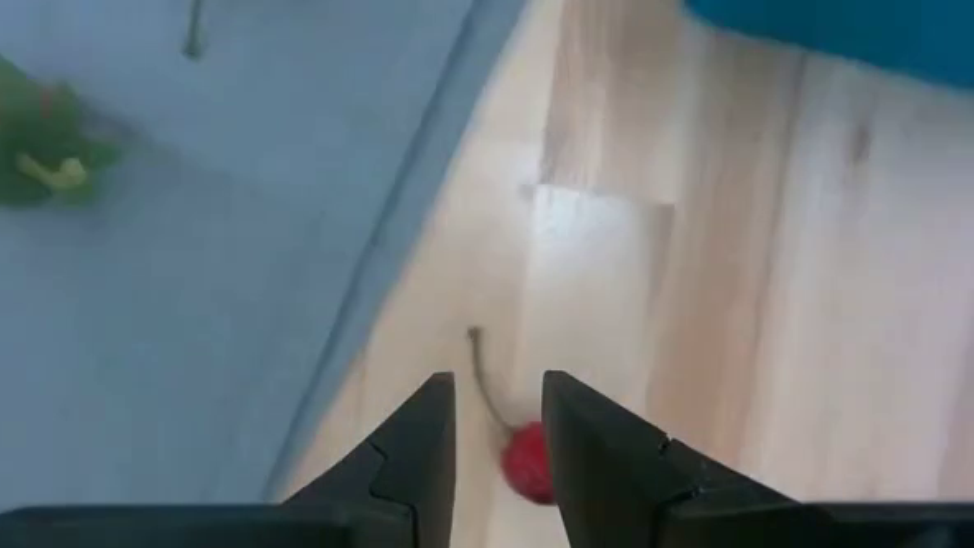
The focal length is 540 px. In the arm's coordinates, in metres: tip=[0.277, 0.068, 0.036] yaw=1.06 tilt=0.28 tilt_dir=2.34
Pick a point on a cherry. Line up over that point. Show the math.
Cherry: at (528, 464)
Going straight down, the gripper lands at: (469, 345)
Error right in the image ≈ 0.016 m
Error up in the image ≈ -0.035 m
Image right, in the arm's axes = (cos(yaw), sin(yaw)) = (cos(1.06), sin(1.06)) = (0.489, 0.872)
Image up, in the arm's axes = (-sin(yaw), cos(yaw)) = (-0.872, 0.489)
Move = error right × image right + error up × image up = 0.016 × (0.489, 0.872) + (-0.035) × (-0.872, 0.489) = (0.038, -0.003) m
Goal = tip + move = (0.277, 0.068) + (0.038, -0.003) = (0.315, 0.065) m
Length of the move = √(0.038² + (-0.003)²) = 0.038 m
Lined up before the move (within 0.02 m)? 0.038 ≥ 0.02, so no
